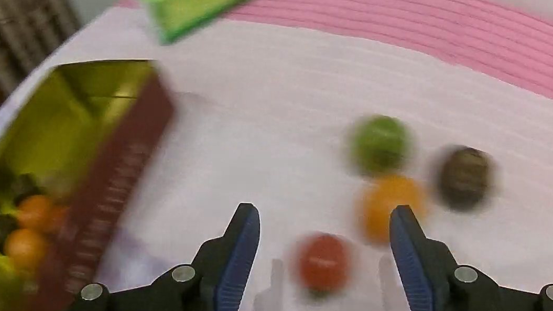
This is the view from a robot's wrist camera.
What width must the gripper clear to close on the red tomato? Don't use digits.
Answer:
three centimetres
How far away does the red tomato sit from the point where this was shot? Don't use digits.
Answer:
fifteen centimetres
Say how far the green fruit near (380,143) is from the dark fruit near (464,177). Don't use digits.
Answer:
five centimetres
